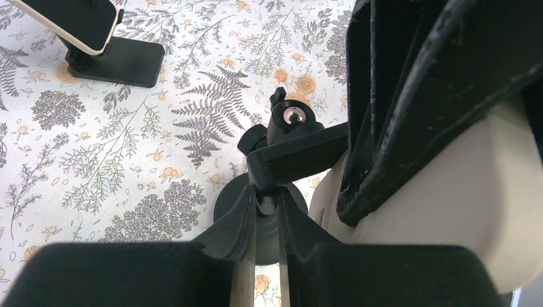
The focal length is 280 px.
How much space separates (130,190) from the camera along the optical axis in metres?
0.33

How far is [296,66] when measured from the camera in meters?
0.42

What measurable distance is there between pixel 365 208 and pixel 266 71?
0.35m

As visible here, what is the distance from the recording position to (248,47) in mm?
422

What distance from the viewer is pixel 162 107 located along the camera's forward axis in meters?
0.37

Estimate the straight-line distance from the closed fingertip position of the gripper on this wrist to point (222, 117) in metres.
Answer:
0.25

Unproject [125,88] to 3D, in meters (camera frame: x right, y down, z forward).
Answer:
(-0.203, -0.093, 0.375)

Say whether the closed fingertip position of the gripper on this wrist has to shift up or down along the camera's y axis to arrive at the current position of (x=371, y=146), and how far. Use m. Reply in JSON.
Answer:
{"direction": "up", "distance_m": 0.022}

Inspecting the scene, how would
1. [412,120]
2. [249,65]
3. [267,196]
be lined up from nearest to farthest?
[412,120] < [267,196] < [249,65]

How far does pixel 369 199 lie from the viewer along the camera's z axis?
8.9cm

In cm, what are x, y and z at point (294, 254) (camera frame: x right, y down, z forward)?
(0.5, 2.2, 6.3)

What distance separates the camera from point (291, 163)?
134 millimetres

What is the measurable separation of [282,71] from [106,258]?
408 mm

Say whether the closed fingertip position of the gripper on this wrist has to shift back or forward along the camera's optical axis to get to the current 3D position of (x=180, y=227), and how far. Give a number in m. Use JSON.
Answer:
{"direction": "forward", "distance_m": 0.177}

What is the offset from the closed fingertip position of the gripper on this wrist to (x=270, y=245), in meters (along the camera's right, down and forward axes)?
(-0.001, 0.083, 0.163)

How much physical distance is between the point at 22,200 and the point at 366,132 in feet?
1.28

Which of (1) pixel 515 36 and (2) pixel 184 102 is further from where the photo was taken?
(2) pixel 184 102

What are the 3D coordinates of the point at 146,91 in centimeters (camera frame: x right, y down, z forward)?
(-17.3, -8.9, 37.7)

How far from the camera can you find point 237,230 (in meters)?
0.09

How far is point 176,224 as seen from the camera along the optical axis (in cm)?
32.7

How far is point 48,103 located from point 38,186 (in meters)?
0.11

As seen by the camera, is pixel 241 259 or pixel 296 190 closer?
pixel 241 259

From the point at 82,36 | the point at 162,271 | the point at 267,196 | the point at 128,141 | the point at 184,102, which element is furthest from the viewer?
the point at 184,102

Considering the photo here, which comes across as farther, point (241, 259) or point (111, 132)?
point (111, 132)

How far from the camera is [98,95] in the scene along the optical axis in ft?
1.20

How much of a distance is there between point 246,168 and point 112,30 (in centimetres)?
23.3

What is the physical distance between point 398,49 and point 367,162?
1.46 inches
